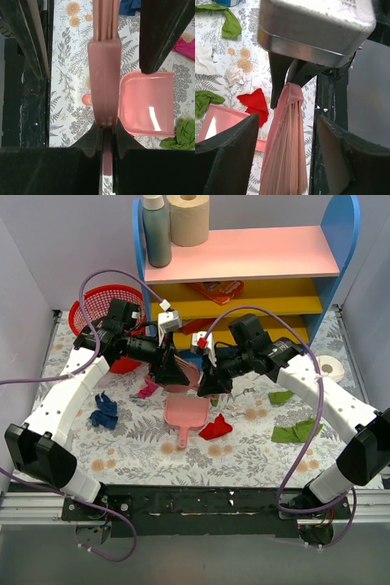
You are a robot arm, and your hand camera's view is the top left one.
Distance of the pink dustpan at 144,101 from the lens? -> 36.0 centimeters.
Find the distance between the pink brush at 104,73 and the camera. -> 7.4 centimeters.
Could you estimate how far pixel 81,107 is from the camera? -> 39.3 centimeters.
